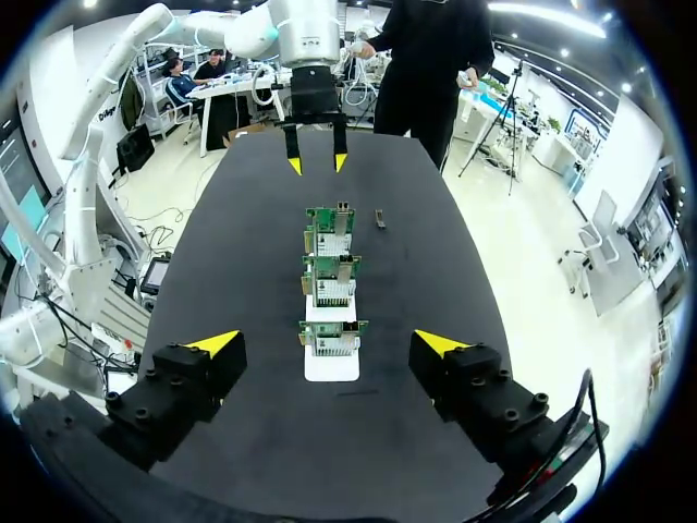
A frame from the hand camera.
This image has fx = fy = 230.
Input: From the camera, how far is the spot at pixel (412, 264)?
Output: 422mm
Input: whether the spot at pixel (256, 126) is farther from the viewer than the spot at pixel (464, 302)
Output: yes
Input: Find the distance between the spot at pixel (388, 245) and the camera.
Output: 446mm
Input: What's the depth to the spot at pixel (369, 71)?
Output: 4224mm
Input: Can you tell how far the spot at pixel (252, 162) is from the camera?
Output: 613mm
